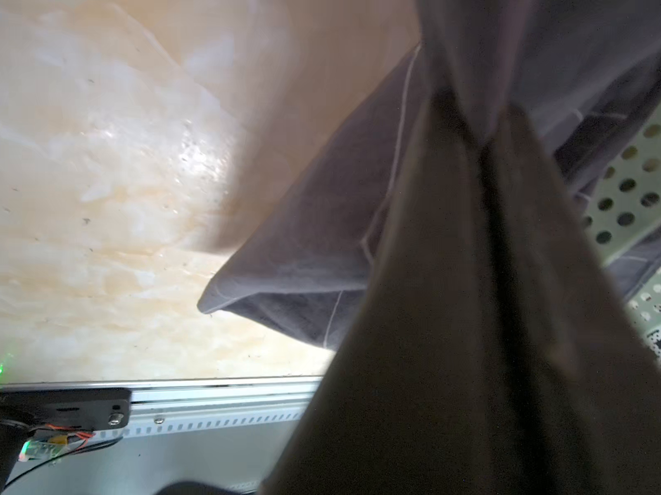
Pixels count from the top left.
Question: i need the depth for point column 42, row 277
Answer in a sentence.
Answer: In camera coordinates, point column 42, row 277 has a depth of 18.2 cm.

Question: What's the distance from my viewpoint to point column 205, row 107? Answer in a sentence.
Answer: The camera is separated from point column 205, row 107 by 17.6 cm.

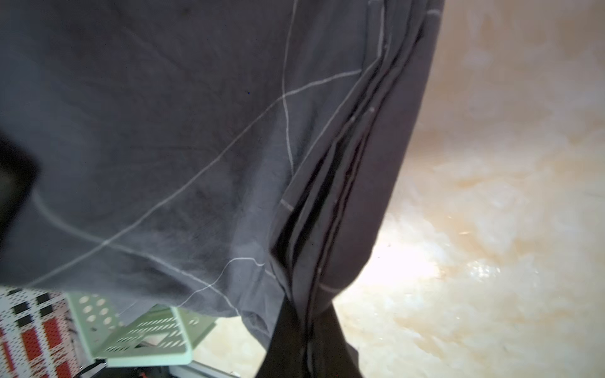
Question: i need the depth for point column 298, row 286
Answer in a sentence.
Answer: In camera coordinates, point column 298, row 286 has a depth of 7.7 cm.

Question: What's the distance from my viewpoint to point column 530, row 196? Answer in a sentence.
Answer: The camera is separated from point column 530, row 196 by 15.2 cm.

